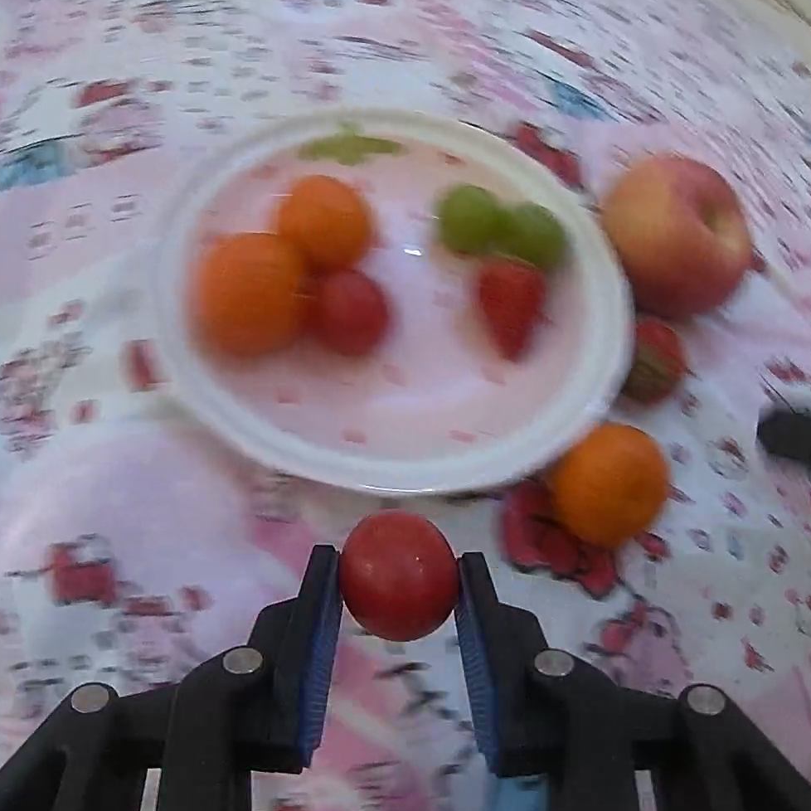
**Question:** Does reaching the strawberry at (509, 291) with the camera take a longer move than reaching the small red tomato at (399, 568)?
1: no
2: yes
**Answer:** 2

**Question:** If the photo were a map with north at the top, would the strawberry at (509, 291) be north of the small red tomato at (399, 568)?
1: no
2: yes
**Answer:** 2

